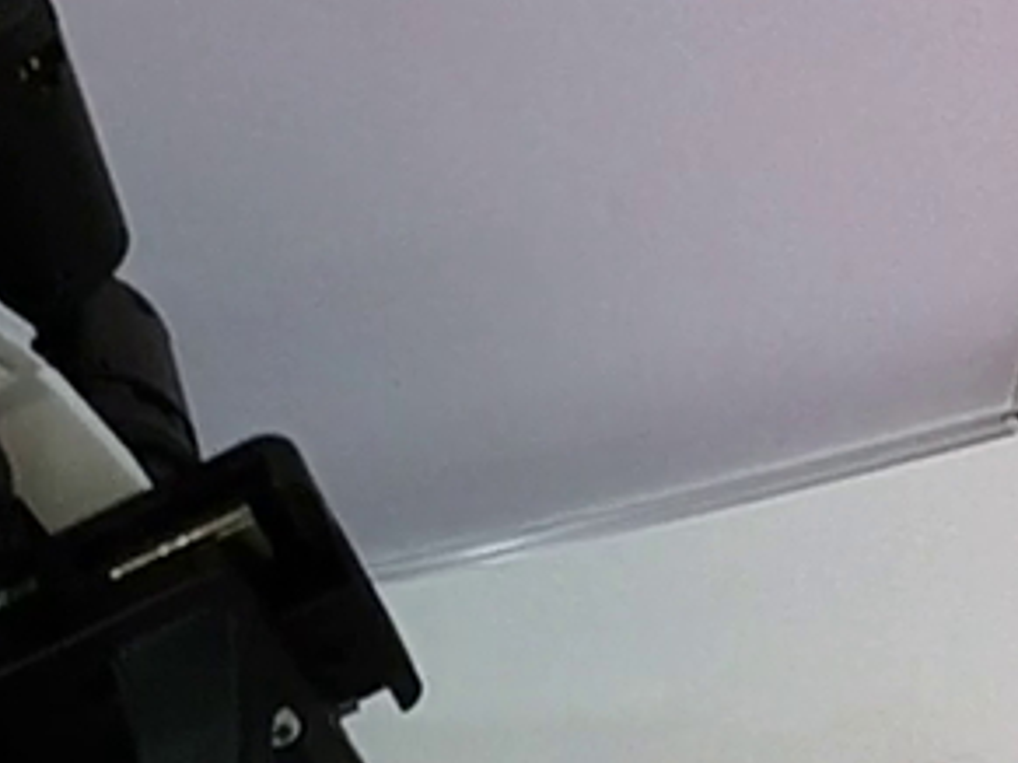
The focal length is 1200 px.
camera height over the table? 49.6 centimetres.
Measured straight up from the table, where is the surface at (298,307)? 15.5 centimetres.
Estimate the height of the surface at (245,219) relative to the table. 21.3 centimetres.
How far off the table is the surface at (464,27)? 29.1 centimetres.
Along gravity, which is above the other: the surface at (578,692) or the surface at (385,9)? The surface at (385,9).
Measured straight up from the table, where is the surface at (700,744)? 0.0 centimetres.
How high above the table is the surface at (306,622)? 35.2 centimetres.
